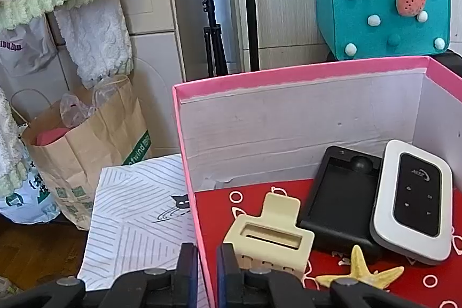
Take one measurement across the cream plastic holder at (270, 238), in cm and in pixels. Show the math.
True span ~ 5.2 cm
Edges: (231, 224), (313, 241)
Apparent span = sqrt((313 - 231)**2 + (241 - 224)**2) = 84 px
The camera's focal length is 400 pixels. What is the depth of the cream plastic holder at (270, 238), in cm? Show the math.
Distance from the camera = focal length * true span / apparent span = 400 * 5.2 / 84 = 24.8 cm
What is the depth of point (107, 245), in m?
0.295
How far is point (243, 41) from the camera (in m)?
0.979
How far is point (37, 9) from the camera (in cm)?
62.8
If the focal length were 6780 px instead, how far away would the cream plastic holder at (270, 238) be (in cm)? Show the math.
Distance from the camera = focal length * true span / apparent span = 6780 * 5.2 / 84 = 419.7 cm
